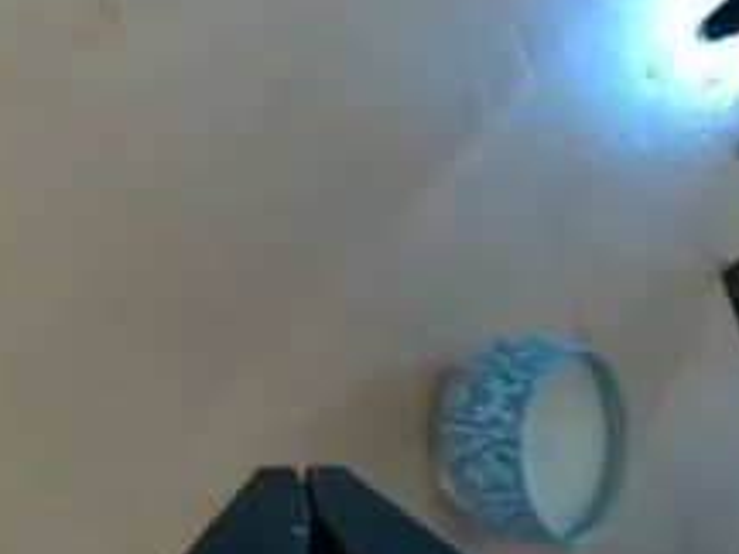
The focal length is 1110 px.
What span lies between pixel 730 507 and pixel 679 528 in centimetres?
4.3

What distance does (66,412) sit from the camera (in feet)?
0.829

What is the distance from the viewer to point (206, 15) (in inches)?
11.41

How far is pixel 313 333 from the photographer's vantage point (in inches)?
12.34

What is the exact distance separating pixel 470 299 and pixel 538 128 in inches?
2.81

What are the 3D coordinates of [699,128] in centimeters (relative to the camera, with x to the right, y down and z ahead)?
(13.1, -6.0, 48.1)

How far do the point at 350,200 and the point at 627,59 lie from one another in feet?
0.542

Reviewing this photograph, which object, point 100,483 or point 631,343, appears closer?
point 100,483

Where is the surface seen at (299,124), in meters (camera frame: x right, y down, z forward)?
(-0.021, -0.042, 0.312)

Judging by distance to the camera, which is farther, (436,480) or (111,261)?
(436,480)

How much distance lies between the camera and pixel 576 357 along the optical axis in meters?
0.349

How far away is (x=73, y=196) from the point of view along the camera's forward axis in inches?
10.12

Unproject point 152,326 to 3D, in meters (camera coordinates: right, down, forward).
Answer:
(-0.055, 0.012, 0.273)

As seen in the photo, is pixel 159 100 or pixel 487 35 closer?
pixel 159 100

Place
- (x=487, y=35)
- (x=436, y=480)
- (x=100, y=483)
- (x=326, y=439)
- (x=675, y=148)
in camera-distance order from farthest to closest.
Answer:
(x=675, y=148) > (x=487, y=35) > (x=436, y=480) > (x=326, y=439) > (x=100, y=483)

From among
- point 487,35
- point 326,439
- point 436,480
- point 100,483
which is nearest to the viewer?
point 100,483

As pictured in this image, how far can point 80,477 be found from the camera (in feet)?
0.834

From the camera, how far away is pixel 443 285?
0.357m

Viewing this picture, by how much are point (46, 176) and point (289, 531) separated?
0.604 ft

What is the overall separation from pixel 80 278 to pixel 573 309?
0.673 feet

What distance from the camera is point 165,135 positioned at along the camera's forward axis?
278mm

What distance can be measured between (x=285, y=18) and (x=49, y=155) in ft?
0.290

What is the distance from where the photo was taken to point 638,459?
43.7 cm
